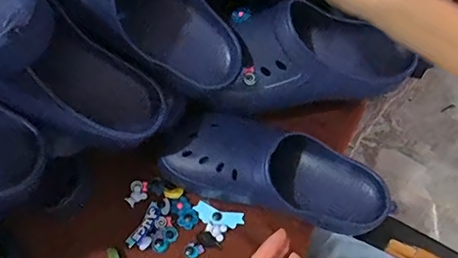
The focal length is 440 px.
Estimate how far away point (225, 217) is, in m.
0.53
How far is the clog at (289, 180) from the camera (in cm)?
51.7
